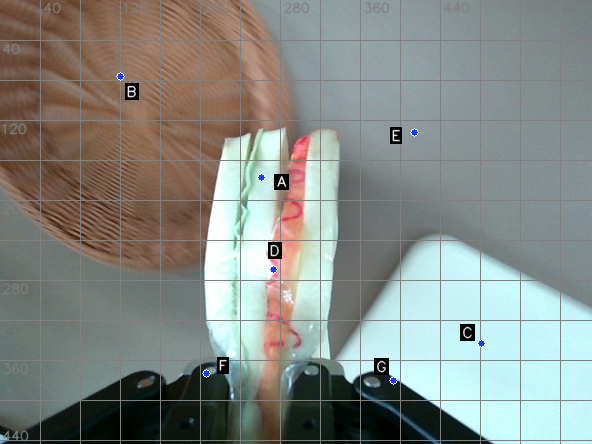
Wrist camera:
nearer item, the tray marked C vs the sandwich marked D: The sandwich.
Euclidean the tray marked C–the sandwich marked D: 398 mm.
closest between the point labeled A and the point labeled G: The point labeled G.
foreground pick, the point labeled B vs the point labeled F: The point labeled F.
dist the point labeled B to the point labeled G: 361 mm.
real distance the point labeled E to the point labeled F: 306 mm.
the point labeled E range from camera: 347 mm.
